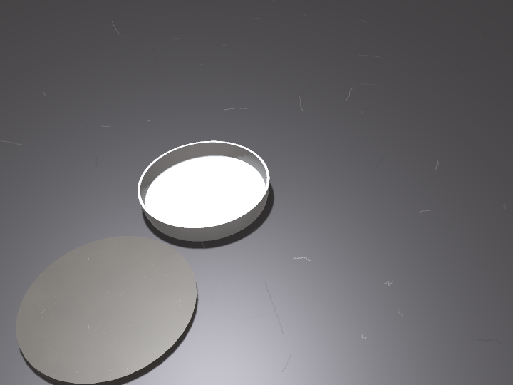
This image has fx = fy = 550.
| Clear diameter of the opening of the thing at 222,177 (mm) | 88 |
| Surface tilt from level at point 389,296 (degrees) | 0 |
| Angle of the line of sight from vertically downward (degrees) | 48 |
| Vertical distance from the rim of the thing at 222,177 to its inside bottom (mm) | 11 |
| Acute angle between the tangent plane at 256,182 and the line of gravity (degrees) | 90 |
